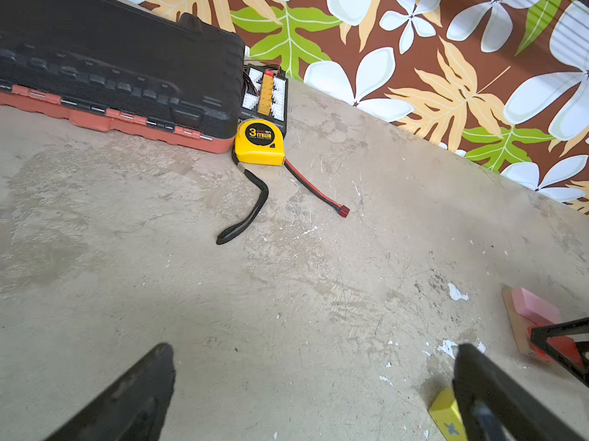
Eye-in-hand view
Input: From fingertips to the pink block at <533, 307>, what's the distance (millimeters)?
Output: 379 mm
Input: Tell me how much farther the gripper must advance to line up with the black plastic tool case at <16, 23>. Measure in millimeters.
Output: 227 mm
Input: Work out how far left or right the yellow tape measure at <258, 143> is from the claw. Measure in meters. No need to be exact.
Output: Left by 0.06 m
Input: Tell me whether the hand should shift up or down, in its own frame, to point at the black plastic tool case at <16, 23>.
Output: Up
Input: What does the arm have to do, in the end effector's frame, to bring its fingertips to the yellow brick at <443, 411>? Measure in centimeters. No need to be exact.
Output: Right by 11 cm, down by 17 cm and forward by 8 cm
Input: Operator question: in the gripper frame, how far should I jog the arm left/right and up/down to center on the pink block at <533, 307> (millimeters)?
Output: Right by 273 mm and down by 179 mm
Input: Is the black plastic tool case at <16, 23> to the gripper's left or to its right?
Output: Left
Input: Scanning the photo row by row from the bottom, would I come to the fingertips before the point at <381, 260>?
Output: Yes
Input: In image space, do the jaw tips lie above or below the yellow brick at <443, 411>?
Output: Above
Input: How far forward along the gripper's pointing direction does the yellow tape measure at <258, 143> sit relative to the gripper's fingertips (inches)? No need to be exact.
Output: 10 in
